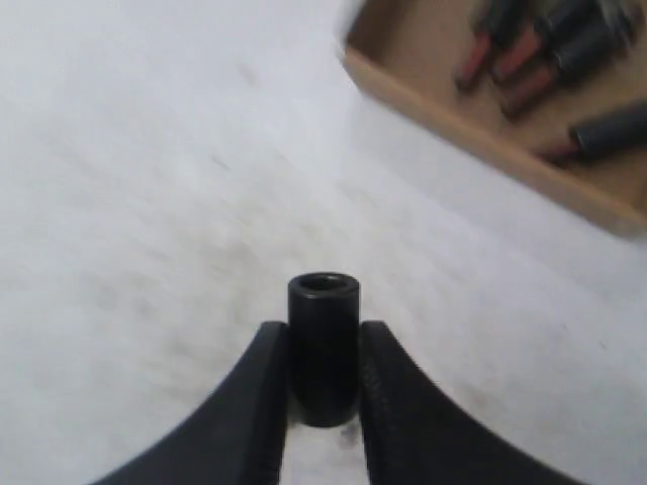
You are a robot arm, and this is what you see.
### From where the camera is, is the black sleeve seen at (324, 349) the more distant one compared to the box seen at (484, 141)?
Nope.

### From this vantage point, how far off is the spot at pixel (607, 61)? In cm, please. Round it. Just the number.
28

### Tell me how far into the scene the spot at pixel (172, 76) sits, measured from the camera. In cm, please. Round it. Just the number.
37

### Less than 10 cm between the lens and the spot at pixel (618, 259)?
Nope.

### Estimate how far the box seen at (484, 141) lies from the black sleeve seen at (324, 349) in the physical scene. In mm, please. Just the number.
201

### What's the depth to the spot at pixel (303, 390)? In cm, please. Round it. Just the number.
11

